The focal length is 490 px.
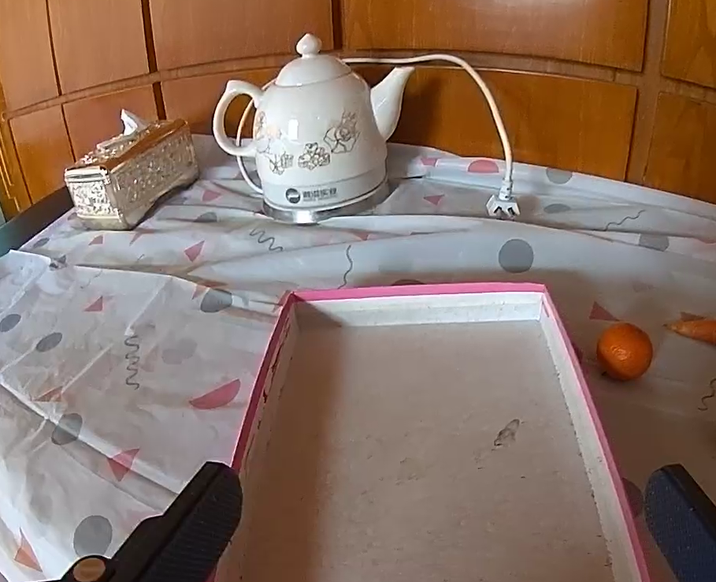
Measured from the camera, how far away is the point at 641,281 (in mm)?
370

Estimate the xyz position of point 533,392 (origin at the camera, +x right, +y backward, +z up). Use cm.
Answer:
(10.7, -27.8, -6.2)

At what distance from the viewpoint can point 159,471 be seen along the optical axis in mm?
262

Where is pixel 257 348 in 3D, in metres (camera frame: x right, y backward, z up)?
(-0.074, -0.350, -0.041)

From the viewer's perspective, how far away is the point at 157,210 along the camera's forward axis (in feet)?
2.004

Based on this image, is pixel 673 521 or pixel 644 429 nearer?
pixel 673 521

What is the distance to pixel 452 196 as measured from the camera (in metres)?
0.529

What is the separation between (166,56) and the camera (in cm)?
70.6

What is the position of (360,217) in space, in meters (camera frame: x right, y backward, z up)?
(0.001, -0.479, 0.073)

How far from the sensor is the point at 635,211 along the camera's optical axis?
1.486 feet

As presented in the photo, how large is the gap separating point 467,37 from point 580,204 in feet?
0.762

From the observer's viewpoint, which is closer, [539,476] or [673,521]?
[673,521]

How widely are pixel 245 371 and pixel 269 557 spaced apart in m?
0.146

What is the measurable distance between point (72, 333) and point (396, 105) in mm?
401

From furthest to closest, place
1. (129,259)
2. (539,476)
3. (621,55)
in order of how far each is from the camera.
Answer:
(129,259), (621,55), (539,476)

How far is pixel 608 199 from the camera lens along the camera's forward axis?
0.480 meters

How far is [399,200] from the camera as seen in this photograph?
20.76 inches

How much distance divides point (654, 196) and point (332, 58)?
0.385 m

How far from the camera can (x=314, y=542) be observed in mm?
214

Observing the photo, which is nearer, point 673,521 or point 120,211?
point 673,521

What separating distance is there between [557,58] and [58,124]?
3.456ft

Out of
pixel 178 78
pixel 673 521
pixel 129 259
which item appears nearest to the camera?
pixel 673 521

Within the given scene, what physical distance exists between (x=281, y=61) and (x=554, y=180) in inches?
15.98
